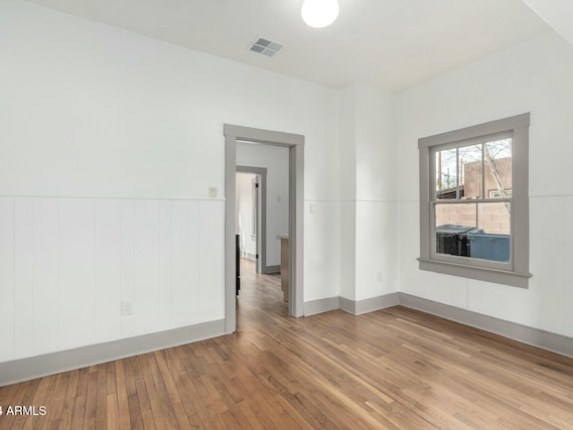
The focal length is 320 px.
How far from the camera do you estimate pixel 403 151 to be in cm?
422

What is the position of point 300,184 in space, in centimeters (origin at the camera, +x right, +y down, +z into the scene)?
(17, -36, 384)

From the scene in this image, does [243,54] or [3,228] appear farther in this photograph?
[243,54]

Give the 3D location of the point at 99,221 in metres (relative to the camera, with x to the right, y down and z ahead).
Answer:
(-1.57, 0.05, 2.74)

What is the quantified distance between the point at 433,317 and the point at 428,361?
4.06 feet

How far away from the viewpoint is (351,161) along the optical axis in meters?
3.94

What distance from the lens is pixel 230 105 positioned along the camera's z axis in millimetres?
3389

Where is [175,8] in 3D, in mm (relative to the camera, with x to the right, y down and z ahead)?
(-874, -1634, 2558)

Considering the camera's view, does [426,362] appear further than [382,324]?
No

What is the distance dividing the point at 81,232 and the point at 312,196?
2.40 m

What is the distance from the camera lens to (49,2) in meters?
2.52

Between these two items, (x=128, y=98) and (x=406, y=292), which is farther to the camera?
(x=406, y=292)

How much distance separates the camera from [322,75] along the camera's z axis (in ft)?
12.2

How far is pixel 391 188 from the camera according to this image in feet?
13.9

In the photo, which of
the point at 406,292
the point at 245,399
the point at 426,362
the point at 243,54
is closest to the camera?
the point at 245,399

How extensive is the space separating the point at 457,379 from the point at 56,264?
3.21 metres

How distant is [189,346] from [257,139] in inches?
87.0

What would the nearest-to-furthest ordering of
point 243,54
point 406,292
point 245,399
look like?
point 245,399
point 243,54
point 406,292

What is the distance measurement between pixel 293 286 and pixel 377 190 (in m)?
1.62

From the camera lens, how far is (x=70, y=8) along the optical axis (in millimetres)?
2580

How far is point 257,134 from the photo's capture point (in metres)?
3.52

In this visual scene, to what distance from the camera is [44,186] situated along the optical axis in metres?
2.56

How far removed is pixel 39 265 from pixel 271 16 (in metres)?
2.70
